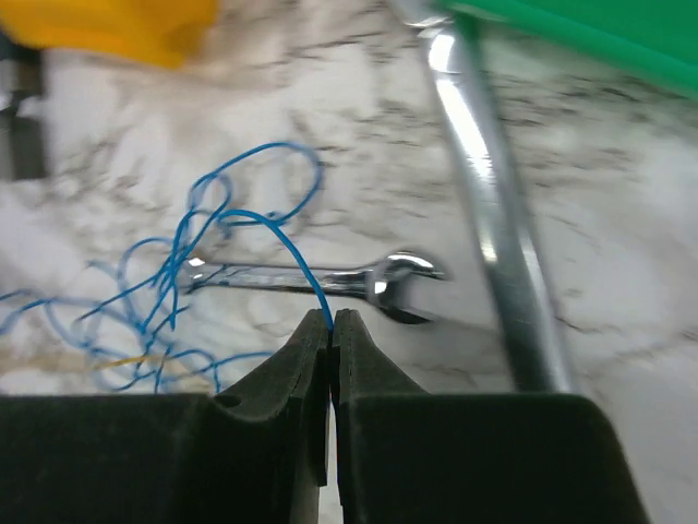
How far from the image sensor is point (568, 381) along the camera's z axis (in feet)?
0.46

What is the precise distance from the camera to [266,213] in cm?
19.6

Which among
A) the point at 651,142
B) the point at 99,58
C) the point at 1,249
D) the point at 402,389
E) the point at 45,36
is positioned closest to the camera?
the point at 402,389

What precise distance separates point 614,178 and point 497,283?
4.8 cm

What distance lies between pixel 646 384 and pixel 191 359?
8.15 inches

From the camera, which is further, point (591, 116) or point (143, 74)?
point (143, 74)

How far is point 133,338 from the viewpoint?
0.26m

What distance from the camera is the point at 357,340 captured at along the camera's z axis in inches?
4.33

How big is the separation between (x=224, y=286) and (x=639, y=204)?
17.6cm

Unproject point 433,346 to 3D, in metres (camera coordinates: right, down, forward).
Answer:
(0.031, 0.031, 0.164)

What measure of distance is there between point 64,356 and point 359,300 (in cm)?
24.7

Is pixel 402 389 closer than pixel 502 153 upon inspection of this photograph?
Yes

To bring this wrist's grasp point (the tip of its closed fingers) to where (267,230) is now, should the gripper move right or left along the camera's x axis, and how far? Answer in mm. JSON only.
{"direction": "left", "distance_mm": 33}

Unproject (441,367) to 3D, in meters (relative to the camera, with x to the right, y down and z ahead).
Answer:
(0.034, 0.039, 0.163)

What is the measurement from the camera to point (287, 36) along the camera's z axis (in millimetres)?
180

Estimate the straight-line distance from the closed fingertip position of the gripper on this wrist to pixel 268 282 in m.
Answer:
0.06

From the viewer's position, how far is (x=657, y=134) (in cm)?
12.2

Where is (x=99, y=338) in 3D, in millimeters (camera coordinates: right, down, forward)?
(-164, 49, 277)

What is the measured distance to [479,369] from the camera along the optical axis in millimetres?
156

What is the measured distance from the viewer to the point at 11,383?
0.35m

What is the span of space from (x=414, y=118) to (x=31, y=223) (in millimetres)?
293

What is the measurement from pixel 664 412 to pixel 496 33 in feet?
0.43

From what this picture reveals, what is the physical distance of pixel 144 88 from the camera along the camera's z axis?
227 mm

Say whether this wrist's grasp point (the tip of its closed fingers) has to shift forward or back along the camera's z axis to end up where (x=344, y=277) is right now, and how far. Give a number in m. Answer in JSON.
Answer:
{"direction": "forward", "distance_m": 0.028}

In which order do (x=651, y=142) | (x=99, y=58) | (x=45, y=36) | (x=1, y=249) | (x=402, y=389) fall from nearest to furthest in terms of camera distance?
(x=402, y=389)
(x=651, y=142)
(x=45, y=36)
(x=99, y=58)
(x=1, y=249)

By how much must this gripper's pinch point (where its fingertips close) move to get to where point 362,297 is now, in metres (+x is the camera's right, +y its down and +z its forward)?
(0.010, -0.006, 0.025)
